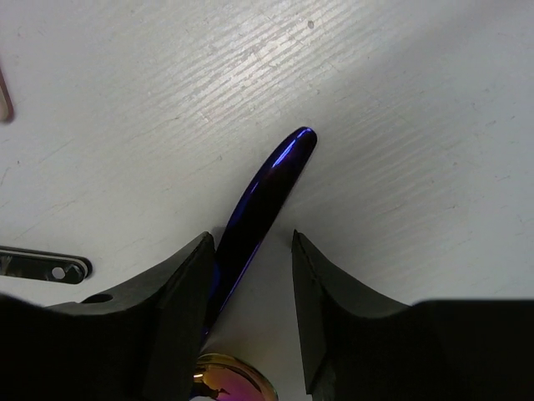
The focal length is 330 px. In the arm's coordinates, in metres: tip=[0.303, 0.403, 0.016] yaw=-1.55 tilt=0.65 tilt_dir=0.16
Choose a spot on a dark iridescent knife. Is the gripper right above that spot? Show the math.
Dark iridescent knife: at (260, 204)
Where the gripper would land: (253, 241)
Offset right in the picture ≈ 0.003 m
Offset up in the picture ≈ 0.019 m
Picture right, in the arm's axes = (cos(yaw), sin(yaw)) = (cos(-1.55), sin(-1.55)) = (0.021, -1.000)
Picture up, in the arm's axes = (-sin(yaw), cos(yaw)) = (1.000, 0.021)
Move = offset right · picture right + offset up · picture up = 0.003 · (0.021, -1.000) + 0.019 · (1.000, 0.021) = (0.019, -0.003) m
Goal = tip + move = (0.303, 0.403) + (0.019, -0.003) = (0.322, 0.400) m
Length of the move = √(0.019² + (-0.003)²) = 0.019 m
Lined up (within 0.02 m)? 0.019 < 0.02, so yes
